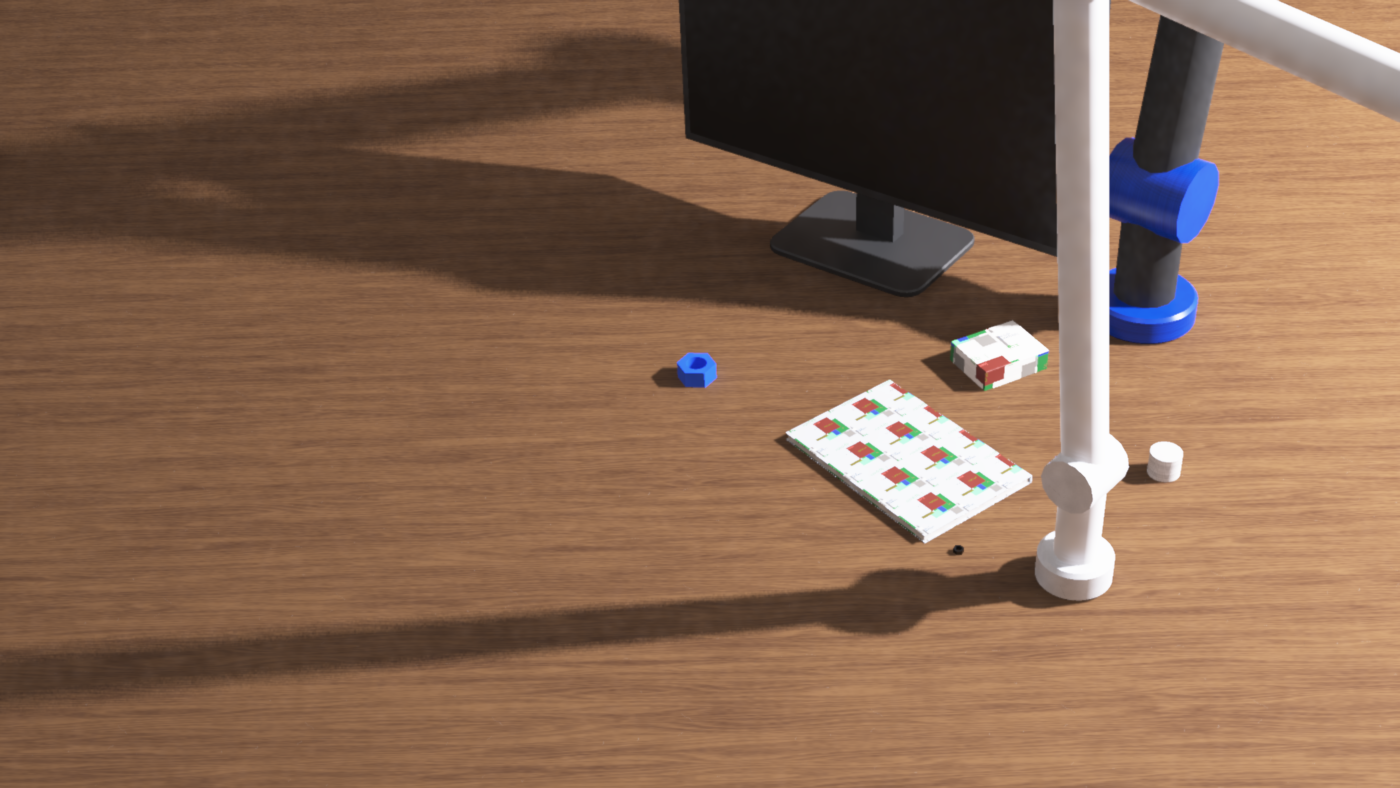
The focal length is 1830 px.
Q1. At what distance from the camera does the box at (x=999, y=355) appear? Report lengths in meters. Use a full sentence.
A1. Measured from the camera, the box at (x=999, y=355) is 2.07 m away.

Q2. How far away does the nut at (x=696, y=370) sit from the point where this was shot? Report lengths in meters. Use a full sentence.
A2. Seen from the camera, the nut at (x=696, y=370) lies at a depth of 2.08 m.

Q3. Please tell me the depth of the book at (x=908, y=460) as seen from the camera. Report lengths in meters. Use a full sentence.
A3. Seen from the camera, the book at (x=908, y=460) lies at a depth of 1.95 m.

